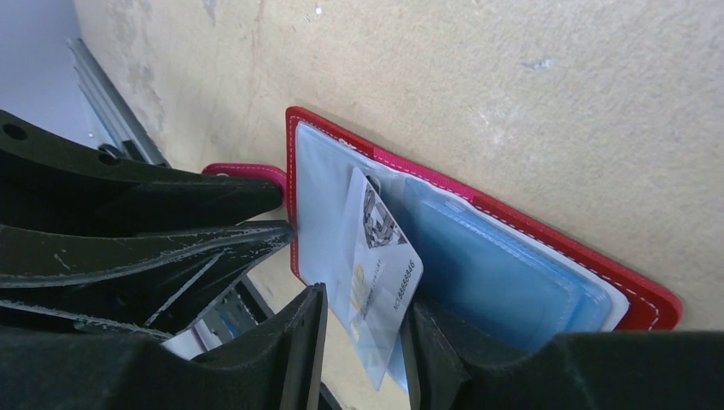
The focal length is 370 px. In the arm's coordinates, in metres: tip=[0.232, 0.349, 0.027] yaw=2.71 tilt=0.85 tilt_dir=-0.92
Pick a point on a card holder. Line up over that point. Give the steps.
Card holder: at (512, 273)
Spot straight below the gripper: (364, 275)
Error right in the image ≈ 0.053 m
Error up in the image ≈ 0.022 m
Image right, in the arm's axes = (cos(yaw), sin(yaw)) = (cos(2.71), sin(2.71)) = (-0.908, 0.418)
Image up, in the arm's axes = (-sin(yaw), cos(yaw)) = (-0.418, -0.908)
Move = error right * image right + error up * image up = 0.053 * (-0.908, 0.418) + 0.022 * (-0.418, -0.908) = (-0.057, 0.002) m
Target = tip + move = (0.232, 0.349) + (-0.057, 0.002) = (0.175, 0.351) m
Length of the move = sqrt((-0.057)^2 + 0.002^2) = 0.057 m
Lined up to begin with (within 0.02 m)? 0.057 >= 0.02, so no
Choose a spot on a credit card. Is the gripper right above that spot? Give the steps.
Credit card: at (380, 248)
Spot straight below the gripper: (364, 275)
Error right in the image ≈ 0.008 m
Error up in the image ≈ 0.017 m
Image right, in the arm's axes = (cos(yaw), sin(yaw)) = (cos(2.71), sin(2.71)) = (-0.908, 0.418)
Image up, in the arm's axes = (-sin(yaw), cos(yaw)) = (-0.418, -0.908)
Move = error right * image right + error up * image up = 0.008 * (-0.908, 0.418) + 0.017 * (-0.418, -0.908) = (-0.014, -0.012) m
Target = tip + move = (0.232, 0.349) + (-0.014, -0.012) = (0.218, 0.337) m
Length of the move = sqrt((-0.014)^2 + (-0.012)^2) = 0.018 m
Lined up (within 0.02 m)? 0.018 < 0.02, so yes
